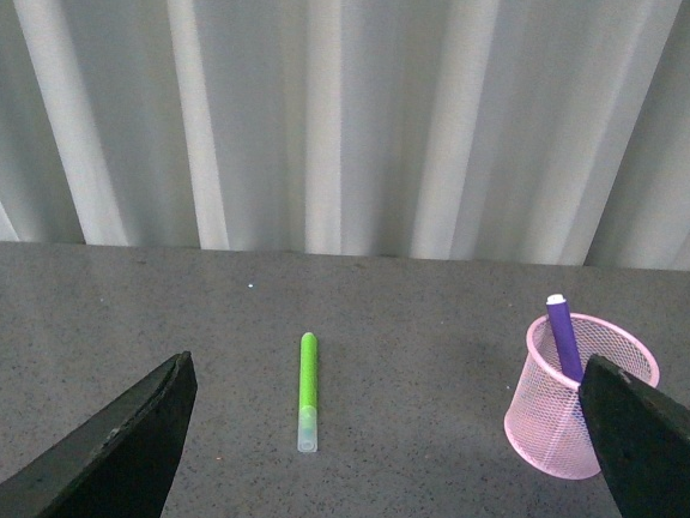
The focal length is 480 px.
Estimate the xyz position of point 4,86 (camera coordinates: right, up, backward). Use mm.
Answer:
(-410, 207, -571)

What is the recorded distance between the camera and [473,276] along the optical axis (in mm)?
632

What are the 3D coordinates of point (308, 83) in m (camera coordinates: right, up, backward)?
(-0.042, 0.201, -0.552)

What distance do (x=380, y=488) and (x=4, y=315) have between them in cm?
43.9

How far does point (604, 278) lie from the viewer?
2.116 ft

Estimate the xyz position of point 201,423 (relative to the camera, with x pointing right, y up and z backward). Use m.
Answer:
(-0.121, -0.139, -0.398)

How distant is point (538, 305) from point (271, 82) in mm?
419

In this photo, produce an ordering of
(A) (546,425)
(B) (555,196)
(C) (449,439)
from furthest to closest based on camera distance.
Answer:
(B) (555,196), (C) (449,439), (A) (546,425)

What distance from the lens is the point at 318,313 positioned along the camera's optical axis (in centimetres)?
54.1

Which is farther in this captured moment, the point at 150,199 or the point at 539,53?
the point at 150,199

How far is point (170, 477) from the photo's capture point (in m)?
0.088

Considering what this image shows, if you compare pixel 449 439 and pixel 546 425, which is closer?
pixel 546 425

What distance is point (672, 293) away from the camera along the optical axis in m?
0.624

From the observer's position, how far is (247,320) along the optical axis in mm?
523

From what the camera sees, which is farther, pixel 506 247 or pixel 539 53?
pixel 506 247

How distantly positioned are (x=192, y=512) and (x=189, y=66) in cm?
43.7

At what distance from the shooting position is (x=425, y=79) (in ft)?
1.869

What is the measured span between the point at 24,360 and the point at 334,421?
1.008 ft

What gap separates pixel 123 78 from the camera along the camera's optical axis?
0.568 meters

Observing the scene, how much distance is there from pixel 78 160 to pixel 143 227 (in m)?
0.122

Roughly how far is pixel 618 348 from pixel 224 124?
1.523 ft

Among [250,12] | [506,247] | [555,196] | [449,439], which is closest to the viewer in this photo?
[449,439]

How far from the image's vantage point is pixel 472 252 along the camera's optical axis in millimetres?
672
